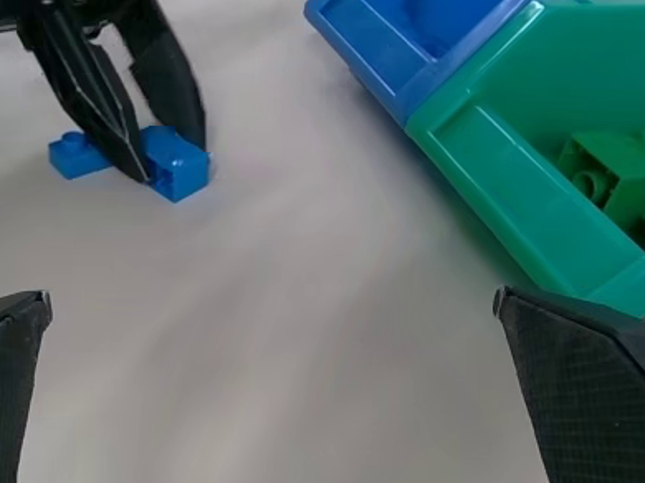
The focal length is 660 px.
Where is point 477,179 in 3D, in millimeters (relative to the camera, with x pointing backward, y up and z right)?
(-236, 22, 53)

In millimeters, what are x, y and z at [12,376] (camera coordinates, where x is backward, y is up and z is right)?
(-80, -17, -40)

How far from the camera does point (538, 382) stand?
9.4 centimetres

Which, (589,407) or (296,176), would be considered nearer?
(589,407)

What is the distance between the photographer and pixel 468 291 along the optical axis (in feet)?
0.769

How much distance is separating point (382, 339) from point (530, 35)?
0.124 m

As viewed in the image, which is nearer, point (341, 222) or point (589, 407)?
point (589, 407)

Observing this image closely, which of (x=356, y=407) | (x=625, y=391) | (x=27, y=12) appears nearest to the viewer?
(x=625, y=391)

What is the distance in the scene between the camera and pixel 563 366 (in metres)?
0.088

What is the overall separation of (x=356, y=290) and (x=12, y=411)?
0.511 feet

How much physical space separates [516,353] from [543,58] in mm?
183

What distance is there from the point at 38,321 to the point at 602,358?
0.073 m

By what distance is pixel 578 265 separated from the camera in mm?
204

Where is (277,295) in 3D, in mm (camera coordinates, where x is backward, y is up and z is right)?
(-220, -18, -16)

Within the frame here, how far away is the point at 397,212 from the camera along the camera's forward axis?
0.265 metres

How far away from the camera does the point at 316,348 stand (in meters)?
0.205

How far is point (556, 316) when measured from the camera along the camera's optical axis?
90 millimetres

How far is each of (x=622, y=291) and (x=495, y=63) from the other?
0.100 meters

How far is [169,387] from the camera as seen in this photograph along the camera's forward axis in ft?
0.601

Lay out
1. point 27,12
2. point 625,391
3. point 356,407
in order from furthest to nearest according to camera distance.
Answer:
point 27,12 > point 356,407 > point 625,391

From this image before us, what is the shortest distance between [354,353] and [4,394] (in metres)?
0.138

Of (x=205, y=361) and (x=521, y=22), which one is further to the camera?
(x=521, y=22)

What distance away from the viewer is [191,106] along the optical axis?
0.271 meters
